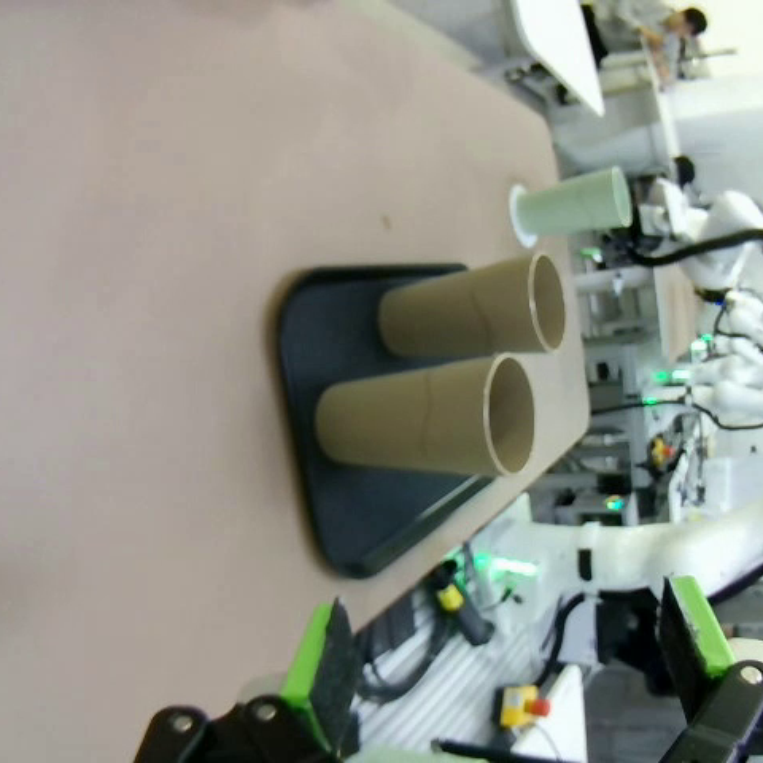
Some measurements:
Is the tan cup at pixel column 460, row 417 wider than 20cm in width?
no
In camera-relative terms, what left/right, up/down and forward/back movement carries the black tray at pixel column 372, row 515 to the position of the tan cup at pixel column 460, row 417? (Unit: centimetres)
right 8.0cm, up 9.5cm, back 13.5cm
